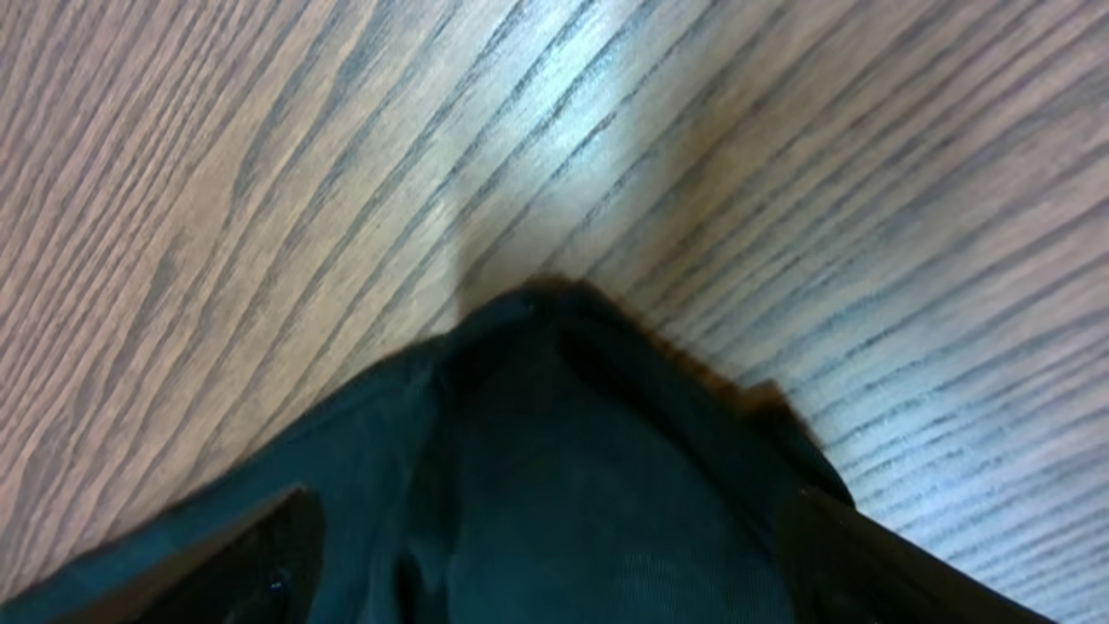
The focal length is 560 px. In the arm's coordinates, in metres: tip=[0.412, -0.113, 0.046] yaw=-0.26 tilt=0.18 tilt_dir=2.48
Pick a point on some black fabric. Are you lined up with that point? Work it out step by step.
Black fabric: pixel (548, 487)
Where the gripper would land: (581, 390)
Offset right in the picture ~ -0.008 m
Offset up in the picture ~ -0.029 m
Picture right, in the arm's axes = (cos(yaw), sin(yaw)) = (cos(-0.26), sin(-0.26)) = (0.966, -0.257)
Picture up, in the arm's axes = (-sin(yaw), cos(yaw)) = (0.257, 0.966)
Move = offset right * picture right + offset up * picture up = -0.008 * (0.966, -0.257) + (-0.029) * (0.257, 0.966) = (-0.015, -0.026) m
New position = tip + move = (0.412, -0.113) + (-0.015, -0.026) = (0.397, -0.139) m
Distance to move = sqrt((-0.015)**2 + (-0.026)**2) = 0.030 m
Lined up (within 0.02 m)? 0.030 >= 0.02, so no
